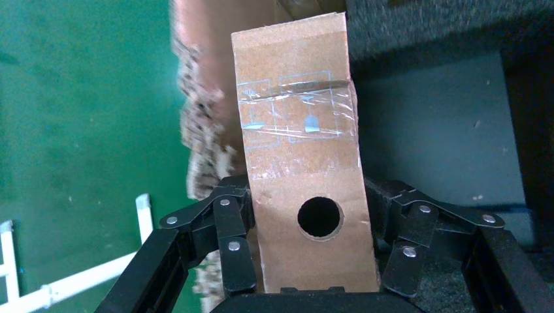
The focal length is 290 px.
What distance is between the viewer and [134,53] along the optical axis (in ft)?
1.370

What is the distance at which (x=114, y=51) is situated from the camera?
430mm

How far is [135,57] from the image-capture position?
41.7 centimetres
